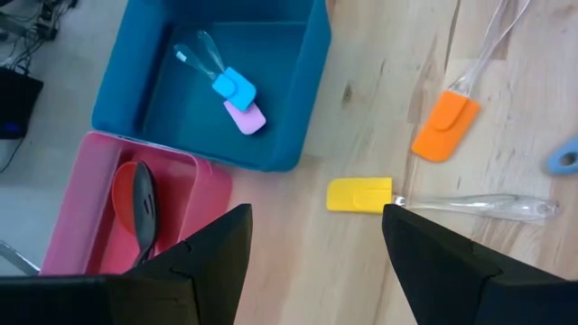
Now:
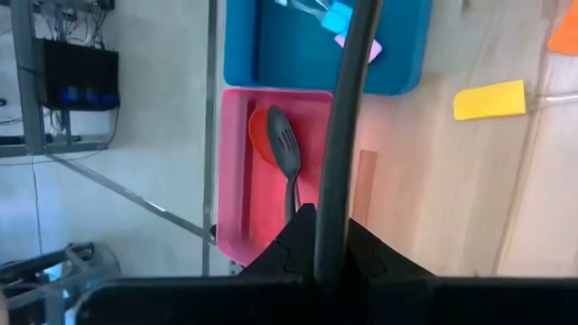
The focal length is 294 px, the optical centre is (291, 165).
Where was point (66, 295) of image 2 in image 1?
out of view
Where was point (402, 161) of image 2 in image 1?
[271, 248]
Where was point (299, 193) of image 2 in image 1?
hidden
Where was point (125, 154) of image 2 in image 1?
[10, 193]
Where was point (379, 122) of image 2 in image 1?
[254, 200]
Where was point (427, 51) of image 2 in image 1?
[309, 132]
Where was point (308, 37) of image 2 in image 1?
[200, 97]
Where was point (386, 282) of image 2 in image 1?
on the gripper
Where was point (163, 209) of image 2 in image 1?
[37, 269]
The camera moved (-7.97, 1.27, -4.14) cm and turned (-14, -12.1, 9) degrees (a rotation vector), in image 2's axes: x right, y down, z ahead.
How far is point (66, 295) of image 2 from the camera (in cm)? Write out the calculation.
Same point in image 1: out of view, so can't triangulate
Depth by eye: about 261.9 cm
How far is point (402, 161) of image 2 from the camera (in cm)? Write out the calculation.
Same point in image 1: (271, 248)
Lens distortion: small
Corrected for the turn = (271, 248) rotated by (14, 12.1, -9) degrees = (340, 172)
Shift in x = 340 - 402 = -62 px
Pixels from centre = 340 - 291 = 49 px
Depth = (focal length * move right - pixels from centre * move ahead) / shift = (294 * (-7.97) - 49 * (-4.14)) / (-62) = (-2343.18 - (-202.86)) / (-62) = -2140.32 / (-62) = 34.5 cm
